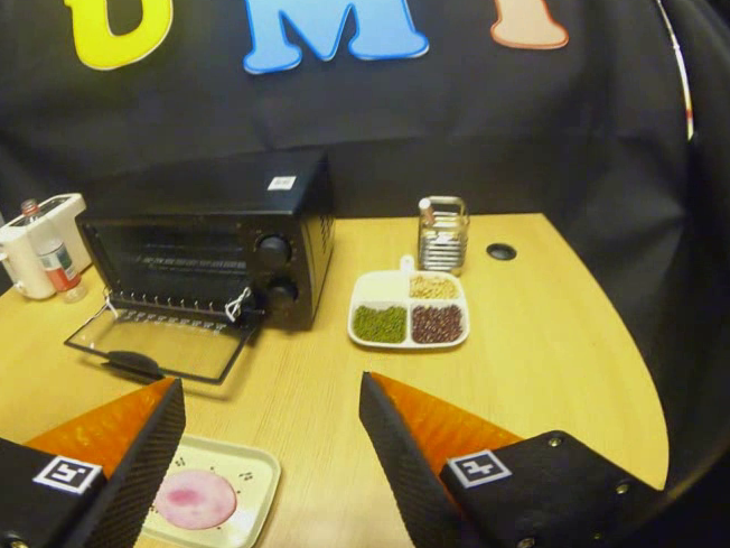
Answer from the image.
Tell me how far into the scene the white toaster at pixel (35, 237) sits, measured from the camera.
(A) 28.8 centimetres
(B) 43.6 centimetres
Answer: (B)
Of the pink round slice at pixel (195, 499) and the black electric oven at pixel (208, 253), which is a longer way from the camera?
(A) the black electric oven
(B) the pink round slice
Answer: (A)
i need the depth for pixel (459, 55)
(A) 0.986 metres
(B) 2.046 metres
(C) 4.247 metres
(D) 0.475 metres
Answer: (D)
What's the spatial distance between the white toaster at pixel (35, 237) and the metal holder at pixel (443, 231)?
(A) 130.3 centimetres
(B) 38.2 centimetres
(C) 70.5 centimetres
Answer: (C)
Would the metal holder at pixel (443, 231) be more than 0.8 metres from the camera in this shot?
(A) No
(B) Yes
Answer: (A)
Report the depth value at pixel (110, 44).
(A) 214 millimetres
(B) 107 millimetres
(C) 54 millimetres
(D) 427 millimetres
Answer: (D)
